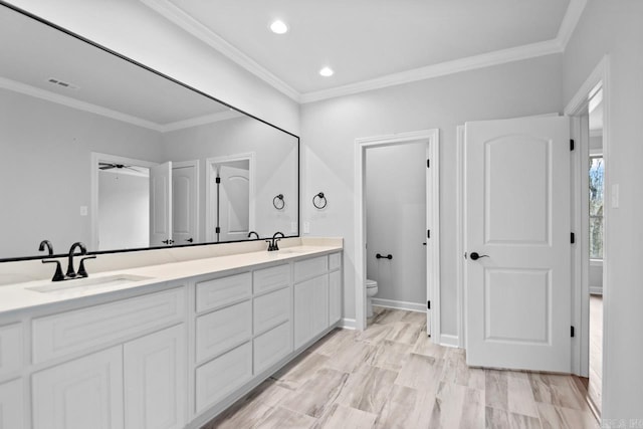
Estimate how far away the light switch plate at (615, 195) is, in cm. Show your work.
Endpoints: (615, 183), (615, 208)
True size ≈ 12.3 cm
Size in the image = 208 − 183 = 25 px
Focal length ≈ 320 px
Depth = focal length × true size ÷ size in the image = 320 × 12.3 ÷ 25 = 157.4 cm
